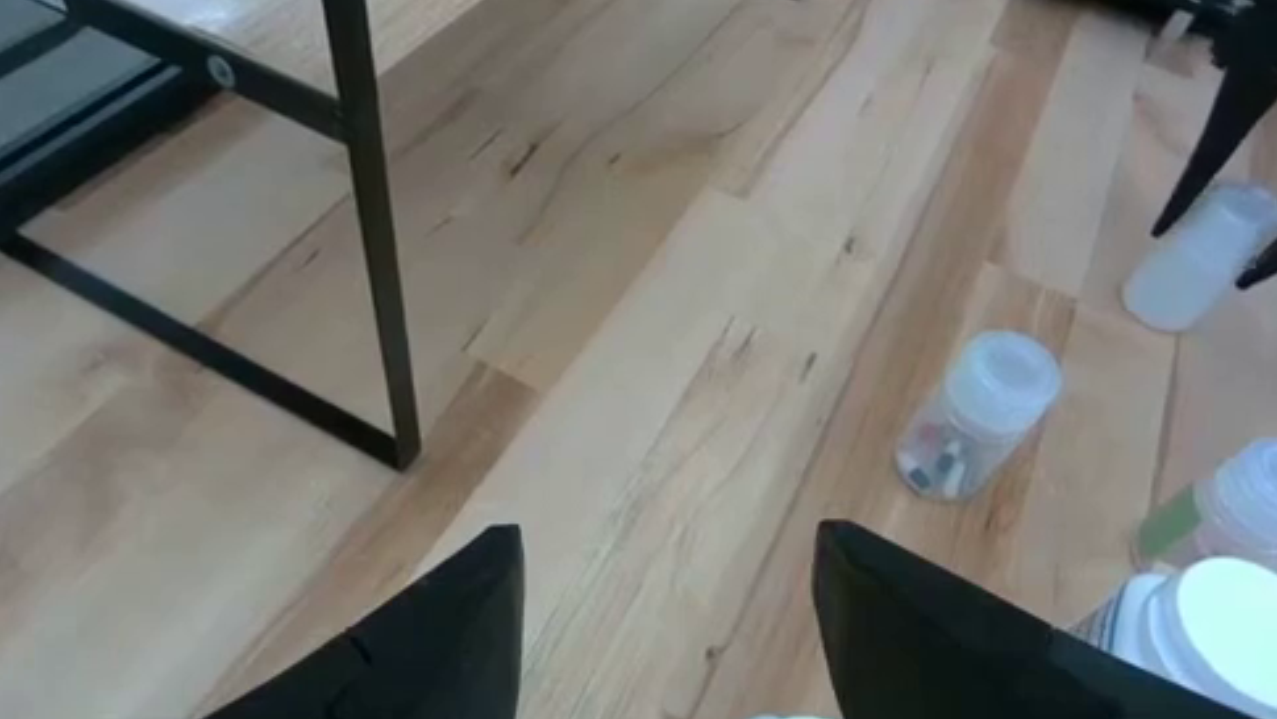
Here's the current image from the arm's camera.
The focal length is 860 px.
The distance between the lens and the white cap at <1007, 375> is 11 inches.
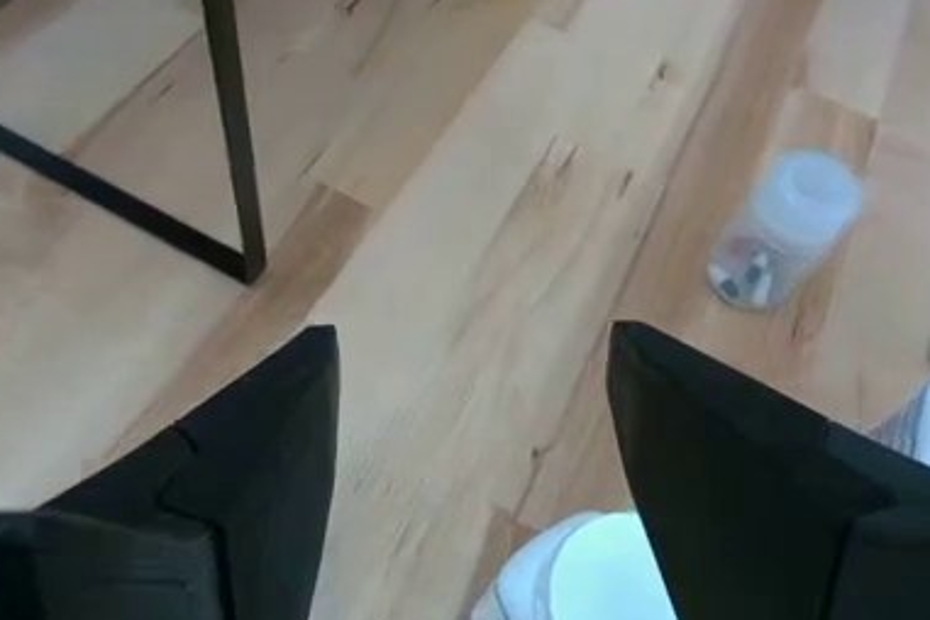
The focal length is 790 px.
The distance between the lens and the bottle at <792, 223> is 11 inches.
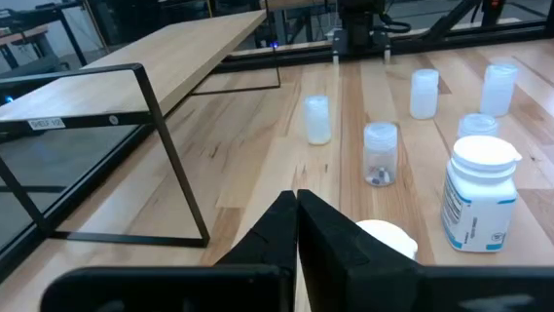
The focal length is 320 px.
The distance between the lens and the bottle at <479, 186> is 9 inches.
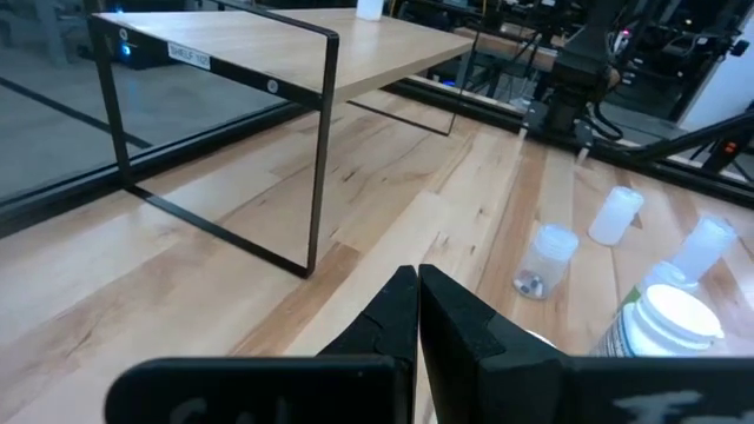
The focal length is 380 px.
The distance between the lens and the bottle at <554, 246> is 12 inches.
